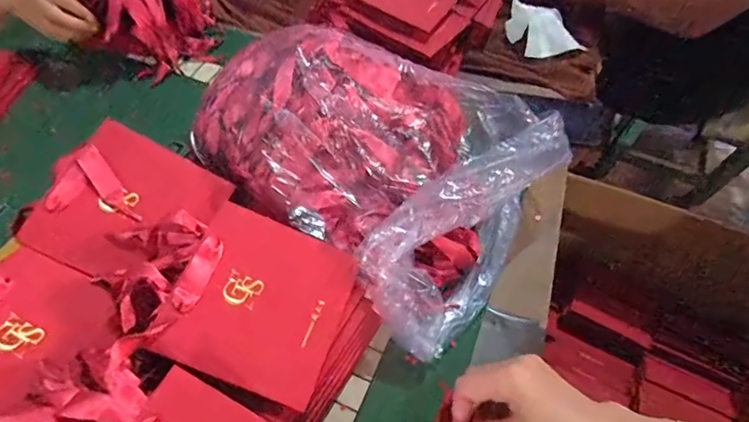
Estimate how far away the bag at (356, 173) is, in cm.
52.1
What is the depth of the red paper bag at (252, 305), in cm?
39.9
